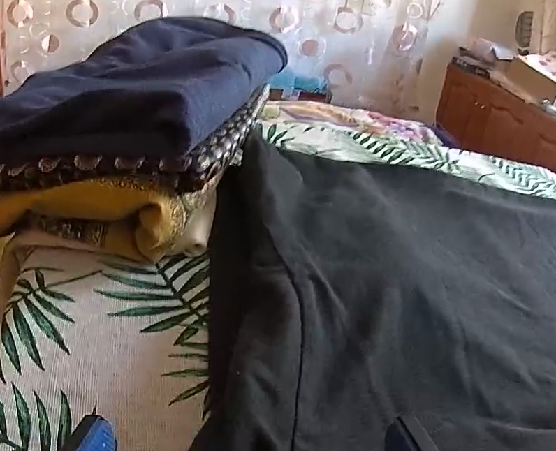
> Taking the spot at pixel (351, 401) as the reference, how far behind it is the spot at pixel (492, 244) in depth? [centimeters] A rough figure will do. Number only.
14
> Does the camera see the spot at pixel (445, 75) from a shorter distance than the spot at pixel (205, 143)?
No
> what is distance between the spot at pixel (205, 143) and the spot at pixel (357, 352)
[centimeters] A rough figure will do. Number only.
13
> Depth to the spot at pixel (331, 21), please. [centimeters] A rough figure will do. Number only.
189
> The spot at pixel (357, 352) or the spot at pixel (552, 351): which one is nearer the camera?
spot at pixel (357, 352)
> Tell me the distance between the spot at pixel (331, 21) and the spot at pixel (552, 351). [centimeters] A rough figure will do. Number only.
198
